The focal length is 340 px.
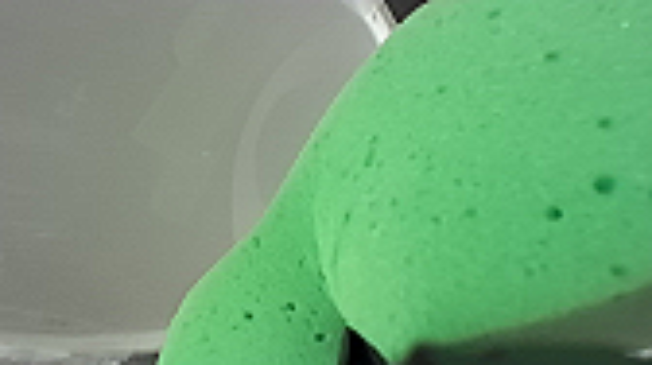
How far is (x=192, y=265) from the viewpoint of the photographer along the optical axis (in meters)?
0.306

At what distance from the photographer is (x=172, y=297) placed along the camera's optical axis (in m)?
0.306

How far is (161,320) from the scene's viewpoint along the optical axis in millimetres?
305

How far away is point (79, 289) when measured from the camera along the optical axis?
0.268 metres

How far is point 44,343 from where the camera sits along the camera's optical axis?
0.843 ft

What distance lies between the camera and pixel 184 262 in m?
0.301

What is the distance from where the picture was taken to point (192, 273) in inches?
12.11

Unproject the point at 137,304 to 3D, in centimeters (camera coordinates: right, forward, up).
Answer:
(-15.6, 29.4, -10.4)

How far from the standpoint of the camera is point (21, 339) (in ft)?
0.813

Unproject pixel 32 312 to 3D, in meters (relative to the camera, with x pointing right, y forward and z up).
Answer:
(-0.214, 0.253, -0.096)

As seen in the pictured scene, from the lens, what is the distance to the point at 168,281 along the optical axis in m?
0.301

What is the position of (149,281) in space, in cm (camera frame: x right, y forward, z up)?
(-14.6, 29.4, -8.3)
